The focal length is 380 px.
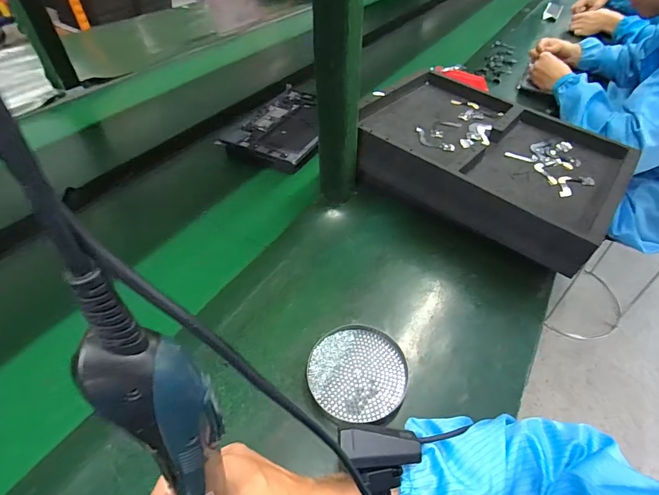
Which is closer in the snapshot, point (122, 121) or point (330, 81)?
point (330, 81)

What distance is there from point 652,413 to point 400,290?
50.70 inches

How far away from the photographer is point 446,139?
645mm

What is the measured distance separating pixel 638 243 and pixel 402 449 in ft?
3.463

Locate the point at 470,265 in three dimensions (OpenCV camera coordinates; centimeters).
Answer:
(20.9, 2.7, 55.0)

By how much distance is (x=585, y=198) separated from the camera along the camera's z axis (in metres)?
0.537

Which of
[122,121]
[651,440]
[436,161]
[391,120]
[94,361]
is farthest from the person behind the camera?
[651,440]

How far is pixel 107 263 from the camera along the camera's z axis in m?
0.136

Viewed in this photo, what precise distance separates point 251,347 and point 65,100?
2.653 ft

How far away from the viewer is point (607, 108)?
0.774 m

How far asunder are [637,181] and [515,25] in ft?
2.586

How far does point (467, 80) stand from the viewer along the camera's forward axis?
2.865 ft

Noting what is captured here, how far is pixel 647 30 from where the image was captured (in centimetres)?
110.7

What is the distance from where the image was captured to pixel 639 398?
1233mm

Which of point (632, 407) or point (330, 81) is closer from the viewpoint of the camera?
point (330, 81)

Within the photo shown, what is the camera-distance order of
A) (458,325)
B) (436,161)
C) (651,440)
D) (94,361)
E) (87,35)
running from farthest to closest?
(87,35) > (651,440) > (436,161) > (458,325) > (94,361)

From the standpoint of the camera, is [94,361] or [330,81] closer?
[94,361]

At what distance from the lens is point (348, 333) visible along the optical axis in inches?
18.72

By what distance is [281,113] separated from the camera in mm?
833

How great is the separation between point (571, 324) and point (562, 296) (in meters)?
0.117

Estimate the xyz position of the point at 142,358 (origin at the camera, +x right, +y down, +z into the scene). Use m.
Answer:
(-0.073, 0.044, 0.161)

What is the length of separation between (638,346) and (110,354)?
5.895ft

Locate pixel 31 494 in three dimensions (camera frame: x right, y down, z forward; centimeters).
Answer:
(-25.6, 21.5, 36.2)
